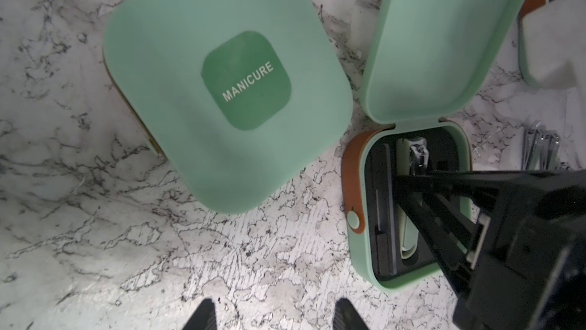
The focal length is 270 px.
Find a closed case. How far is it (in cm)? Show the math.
Location: (226, 84)
Edge pixels: (144, 126), (326, 35)
Apparent size = sqrt((326 - 144)^2 + (126 - 35)^2) = 203 px
True size ≈ 10.1 cm
Distance from the camera = focal length * true size / apparent size = 270 * 10.1 / 203 = 13.4 cm
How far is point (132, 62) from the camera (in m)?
0.112
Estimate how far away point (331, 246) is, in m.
0.185
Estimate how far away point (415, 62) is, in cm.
15.4
